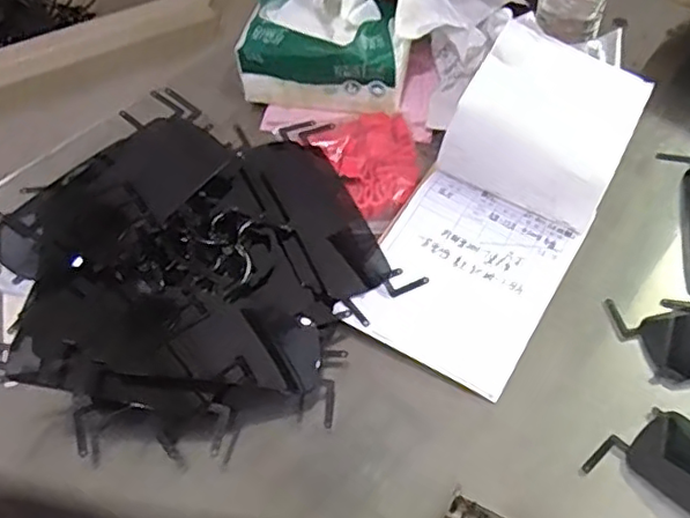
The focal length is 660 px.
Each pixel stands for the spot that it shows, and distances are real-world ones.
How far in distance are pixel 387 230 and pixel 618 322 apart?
20.6cm

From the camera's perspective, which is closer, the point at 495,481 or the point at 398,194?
the point at 495,481

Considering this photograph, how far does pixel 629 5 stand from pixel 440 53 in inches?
9.52

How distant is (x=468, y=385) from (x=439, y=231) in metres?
0.143

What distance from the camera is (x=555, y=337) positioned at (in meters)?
0.511

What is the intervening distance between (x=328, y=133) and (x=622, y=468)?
0.378 m

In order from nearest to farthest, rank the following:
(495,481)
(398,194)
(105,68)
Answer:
(495,481)
(398,194)
(105,68)

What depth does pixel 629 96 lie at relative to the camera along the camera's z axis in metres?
0.576

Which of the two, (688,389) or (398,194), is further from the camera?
(398,194)

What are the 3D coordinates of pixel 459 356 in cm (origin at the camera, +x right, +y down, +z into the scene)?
(8.9, 7.6, 50.8)

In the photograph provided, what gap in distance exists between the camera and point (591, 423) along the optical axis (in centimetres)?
46.8

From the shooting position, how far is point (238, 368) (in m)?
0.685

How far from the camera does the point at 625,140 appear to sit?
0.551m

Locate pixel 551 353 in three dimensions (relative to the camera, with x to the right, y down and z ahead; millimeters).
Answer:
(161, 73, 503)

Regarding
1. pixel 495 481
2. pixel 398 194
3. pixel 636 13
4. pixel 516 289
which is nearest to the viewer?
pixel 495 481

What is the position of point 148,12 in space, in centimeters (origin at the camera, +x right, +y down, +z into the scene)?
(-27.2, -34.2, 95.1)

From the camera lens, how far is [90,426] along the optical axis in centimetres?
49.1

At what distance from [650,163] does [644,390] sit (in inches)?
9.66

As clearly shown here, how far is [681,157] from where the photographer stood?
62.5 centimetres

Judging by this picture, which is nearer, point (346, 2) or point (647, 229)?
point (647, 229)

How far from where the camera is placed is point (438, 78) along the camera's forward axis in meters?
0.697

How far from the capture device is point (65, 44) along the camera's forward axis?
92.8cm

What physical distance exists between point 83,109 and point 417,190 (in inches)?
25.09
